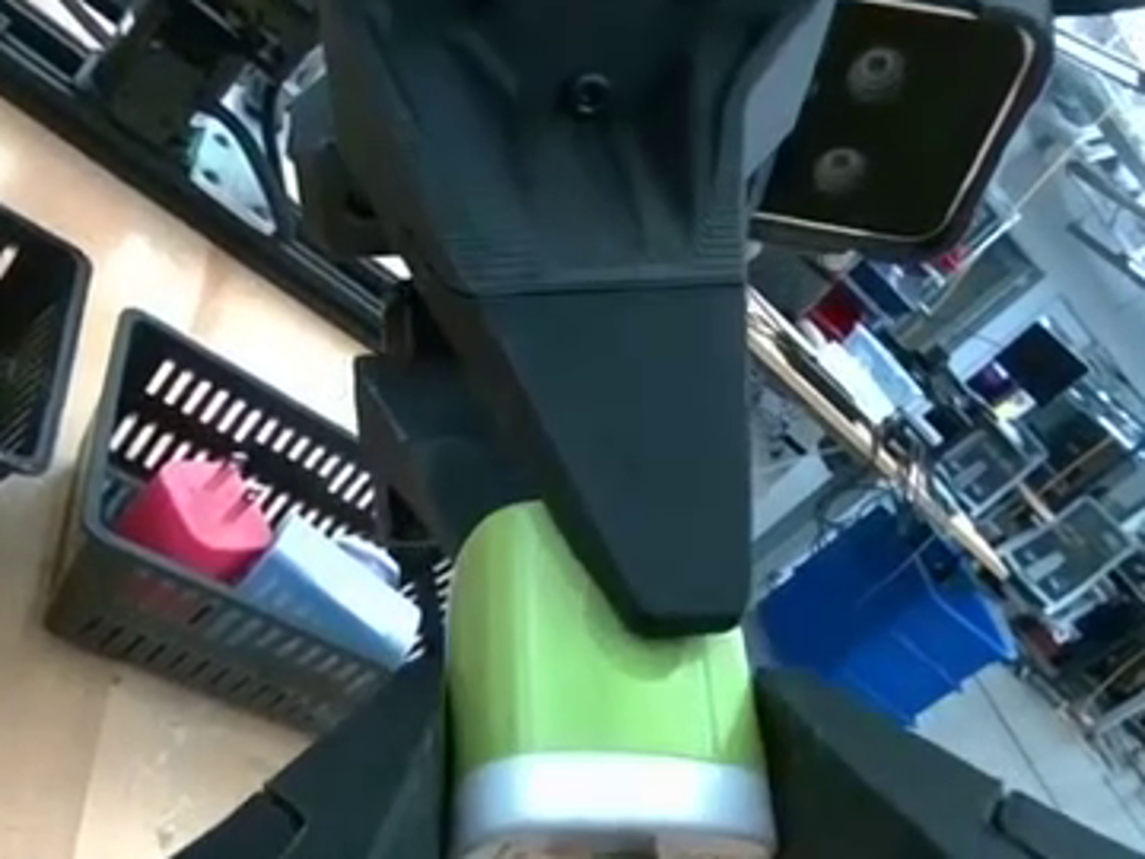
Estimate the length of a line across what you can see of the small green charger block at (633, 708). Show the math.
Physical size ≈ 2.7 cm
Edge pixels: (449, 706), (751, 710)
Size in pixels = √((751 - 449)² + (710 - 706)²) = 302 px
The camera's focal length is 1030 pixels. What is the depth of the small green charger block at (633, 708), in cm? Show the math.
Distance from the camera = focal length × physical size / size in pixels = 1030 × 2.7 / 302 = 9.2 cm
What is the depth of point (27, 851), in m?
0.240
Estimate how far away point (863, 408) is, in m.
2.639
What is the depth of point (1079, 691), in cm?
494.8
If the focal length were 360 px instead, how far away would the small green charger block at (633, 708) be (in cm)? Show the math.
Distance from the camera = focal length × physical size / size in pixels = 360 × 2.7 / 302 = 3.2 cm
